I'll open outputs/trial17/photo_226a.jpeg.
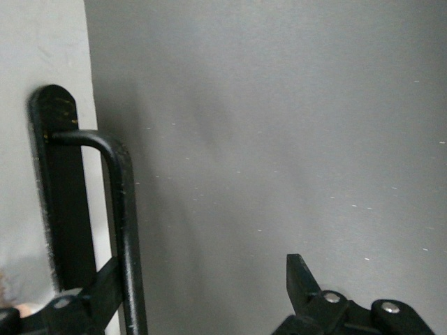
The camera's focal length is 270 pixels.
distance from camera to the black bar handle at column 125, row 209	136 mm
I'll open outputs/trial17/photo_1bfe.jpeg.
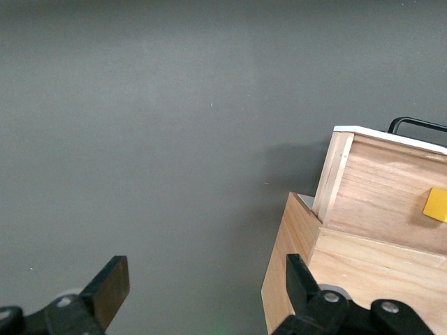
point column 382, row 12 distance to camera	516 mm
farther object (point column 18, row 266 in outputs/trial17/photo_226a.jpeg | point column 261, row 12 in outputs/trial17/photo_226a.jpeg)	point column 261, row 12 in outputs/trial17/photo_226a.jpeg
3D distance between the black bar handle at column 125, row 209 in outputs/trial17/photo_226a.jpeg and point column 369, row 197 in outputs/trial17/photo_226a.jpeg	238 mm
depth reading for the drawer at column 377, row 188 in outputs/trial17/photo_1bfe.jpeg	442 mm
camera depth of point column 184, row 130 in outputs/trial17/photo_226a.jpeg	277 mm
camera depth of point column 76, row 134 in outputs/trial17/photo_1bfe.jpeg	583 mm
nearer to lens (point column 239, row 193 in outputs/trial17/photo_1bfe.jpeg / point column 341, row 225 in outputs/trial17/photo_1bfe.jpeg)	point column 341, row 225 in outputs/trial17/photo_1bfe.jpeg
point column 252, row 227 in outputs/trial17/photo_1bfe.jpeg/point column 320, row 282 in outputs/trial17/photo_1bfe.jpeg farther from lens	point column 252, row 227 in outputs/trial17/photo_1bfe.jpeg
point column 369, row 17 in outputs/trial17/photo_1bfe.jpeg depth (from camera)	519 mm
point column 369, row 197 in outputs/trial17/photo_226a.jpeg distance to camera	271 mm
